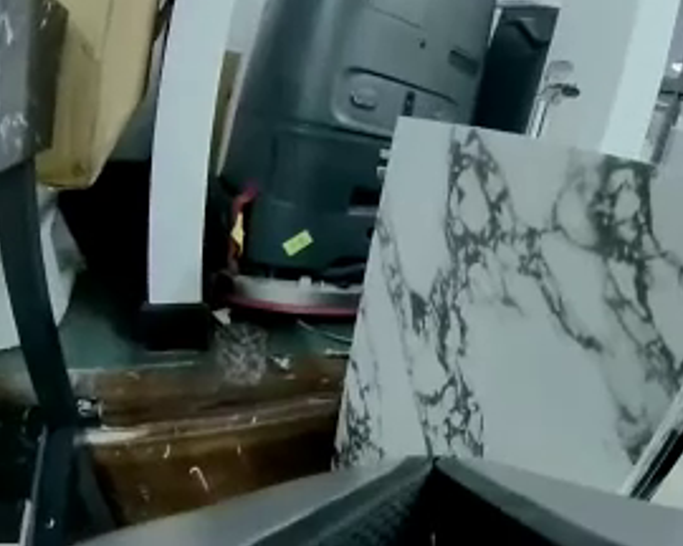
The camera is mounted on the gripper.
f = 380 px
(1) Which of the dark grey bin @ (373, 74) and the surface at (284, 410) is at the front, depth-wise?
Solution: surface at (284, 410)
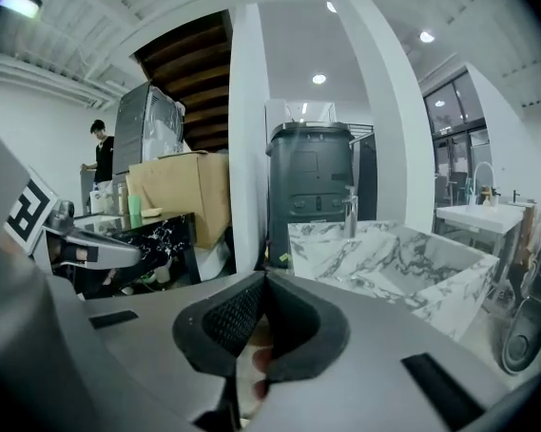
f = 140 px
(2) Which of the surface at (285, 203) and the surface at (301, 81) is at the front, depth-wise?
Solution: surface at (285, 203)
